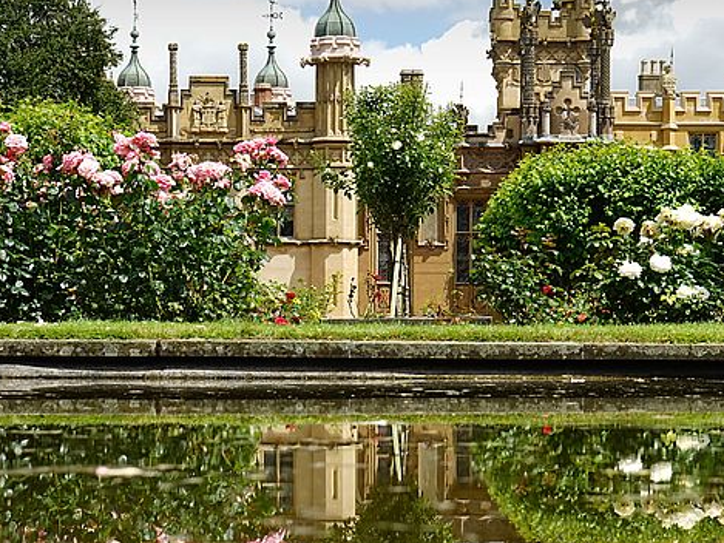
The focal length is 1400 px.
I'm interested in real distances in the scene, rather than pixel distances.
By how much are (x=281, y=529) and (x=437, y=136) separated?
20.3 meters

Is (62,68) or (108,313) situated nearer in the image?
(108,313)

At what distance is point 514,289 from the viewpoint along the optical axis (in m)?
14.8

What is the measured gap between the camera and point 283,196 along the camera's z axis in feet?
44.7

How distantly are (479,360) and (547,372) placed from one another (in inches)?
20.8

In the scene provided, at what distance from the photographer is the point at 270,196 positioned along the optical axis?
13181 mm

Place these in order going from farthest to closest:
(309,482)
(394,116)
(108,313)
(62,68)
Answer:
(62,68) → (394,116) → (108,313) → (309,482)

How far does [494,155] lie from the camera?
3795 cm

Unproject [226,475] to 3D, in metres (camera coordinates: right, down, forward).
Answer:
(-0.51, 0.77, 5.23)

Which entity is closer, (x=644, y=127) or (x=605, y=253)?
(x=605, y=253)

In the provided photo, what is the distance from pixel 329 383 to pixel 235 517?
5.88 m

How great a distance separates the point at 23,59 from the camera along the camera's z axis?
119 ft

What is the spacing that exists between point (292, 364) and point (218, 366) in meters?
0.56

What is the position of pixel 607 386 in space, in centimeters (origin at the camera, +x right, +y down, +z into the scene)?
(175, 82, 993)

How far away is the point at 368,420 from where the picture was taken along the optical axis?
746cm

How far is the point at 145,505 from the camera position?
4509 mm

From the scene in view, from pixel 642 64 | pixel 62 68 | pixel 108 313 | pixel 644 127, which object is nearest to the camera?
pixel 108 313

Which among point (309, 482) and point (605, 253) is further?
point (605, 253)

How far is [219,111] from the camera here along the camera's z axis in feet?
135

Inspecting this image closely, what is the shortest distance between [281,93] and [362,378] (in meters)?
47.6

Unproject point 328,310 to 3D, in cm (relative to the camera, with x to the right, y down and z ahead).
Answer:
(-79, 92, 3269)

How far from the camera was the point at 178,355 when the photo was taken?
1042 cm

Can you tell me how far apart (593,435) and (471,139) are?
32.5 metres
